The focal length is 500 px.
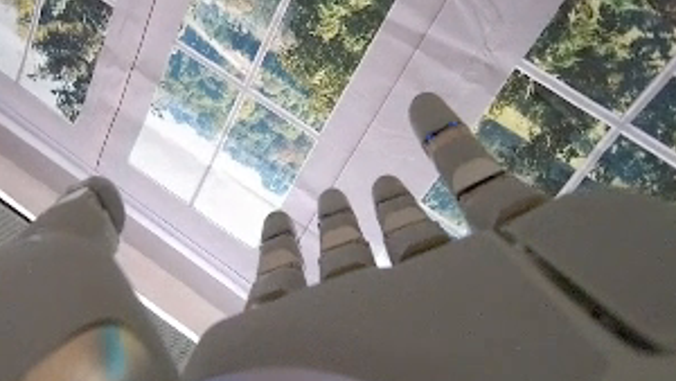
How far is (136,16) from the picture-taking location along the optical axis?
1.997ft

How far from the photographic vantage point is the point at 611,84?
1.947 ft

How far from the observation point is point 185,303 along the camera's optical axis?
2.593ft

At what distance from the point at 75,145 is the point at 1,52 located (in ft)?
0.531

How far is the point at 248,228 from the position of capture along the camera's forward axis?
72.3cm

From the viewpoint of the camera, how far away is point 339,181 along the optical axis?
67.4 cm

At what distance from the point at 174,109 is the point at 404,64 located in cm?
30.8

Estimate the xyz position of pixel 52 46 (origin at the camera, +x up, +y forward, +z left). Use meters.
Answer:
(0.185, 0.637, 0.400)

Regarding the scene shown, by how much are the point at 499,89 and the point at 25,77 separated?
25.21 inches

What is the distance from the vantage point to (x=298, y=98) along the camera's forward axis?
0.632m

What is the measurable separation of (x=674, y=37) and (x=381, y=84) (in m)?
0.295

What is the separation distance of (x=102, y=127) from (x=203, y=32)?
212 mm

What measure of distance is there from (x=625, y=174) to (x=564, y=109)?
0.331 ft

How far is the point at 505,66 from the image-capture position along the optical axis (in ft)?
1.951

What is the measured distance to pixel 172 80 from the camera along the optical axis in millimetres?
640

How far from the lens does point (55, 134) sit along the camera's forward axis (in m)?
0.694

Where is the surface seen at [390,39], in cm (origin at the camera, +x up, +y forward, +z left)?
(16.4, 59.3, -5.8)

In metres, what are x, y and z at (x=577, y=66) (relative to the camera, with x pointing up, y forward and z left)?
(0.127, 0.588, -0.255)
